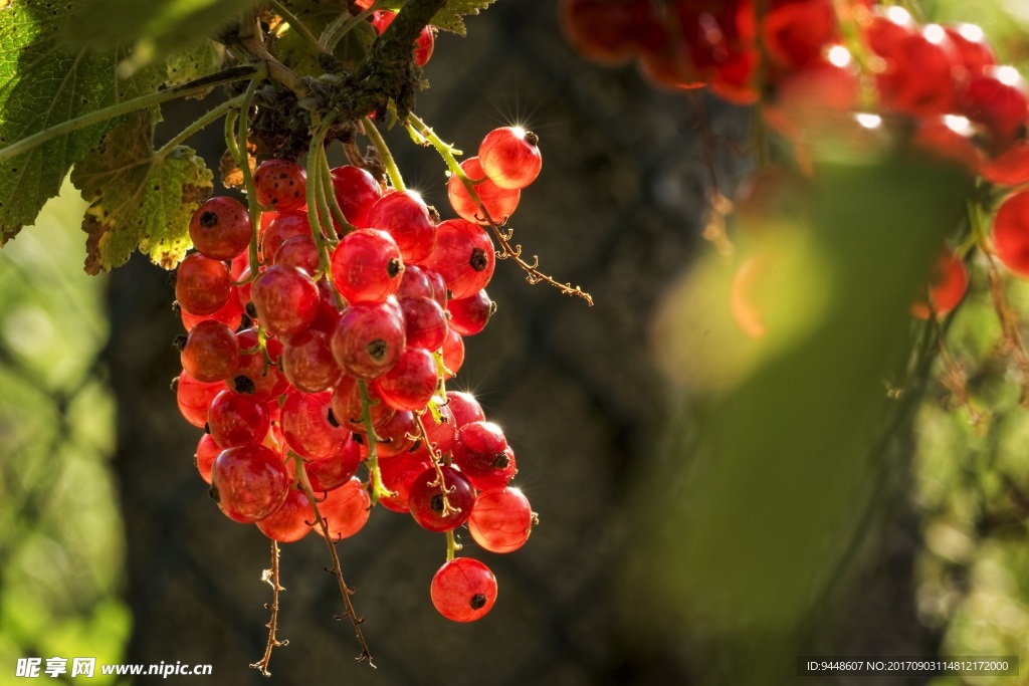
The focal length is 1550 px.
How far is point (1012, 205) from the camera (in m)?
0.138
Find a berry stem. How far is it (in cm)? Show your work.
Position in the image: (335, 558)
Edges: (293, 454), (372, 666)
Apparent size = sqrt((372 - 293)^2 + (666 - 454)^2) = 226 px
True size ≈ 2.7 cm
Distance = focal length * true size / apparent size = 1550 * 2.7 / 226 = 18.5 cm
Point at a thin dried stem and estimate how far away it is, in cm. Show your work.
Position in the image: (274, 612)
Edges: (267, 676), (276, 541)
Apparent size = sqrt((276 - 267)^2 + (676 - 541)^2) = 135 px
True size ≈ 1.7 cm
Distance = focal length * true size / apparent size = 1550 * 1.7 / 135 = 19.5 cm
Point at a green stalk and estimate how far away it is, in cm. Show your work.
Position in the image: (372, 445)
Edges: (361, 379), (378, 501)
Apparent size = sqrt((378 - 361)^2 + (501 - 379)^2) = 123 px
True size ≈ 1.4 cm
Distance = focal length * true size / apparent size = 1550 * 1.4 / 123 = 17.6 cm
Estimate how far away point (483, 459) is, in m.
0.187
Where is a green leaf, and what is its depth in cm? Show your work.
Position in the image: (138, 197)
Edges: (120, 264), (148, 117)
Apparent size = sqrt((148 - 120)^2 + (264 - 117)^2) = 150 px
True size ≈ 2.0 cm
Distance = focal length * true size / apparent size = 1550 * 2.0 / 150 = 20.7 cm
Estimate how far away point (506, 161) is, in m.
0.188
